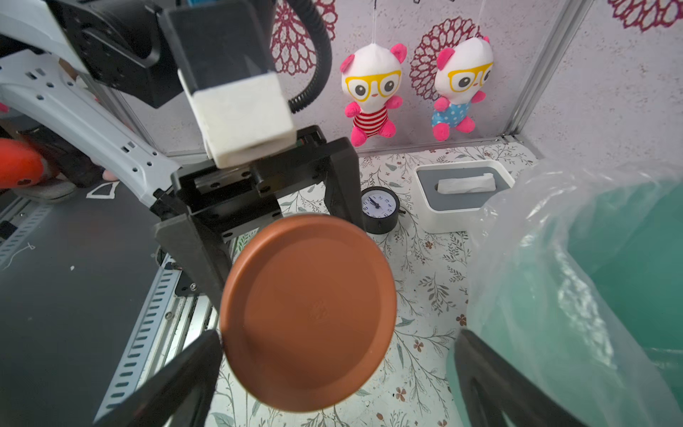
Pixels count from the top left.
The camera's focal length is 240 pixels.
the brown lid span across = 7.6cm
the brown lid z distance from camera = 10.1cm
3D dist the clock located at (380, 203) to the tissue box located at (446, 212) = 12.2cm
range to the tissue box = 42.3cm
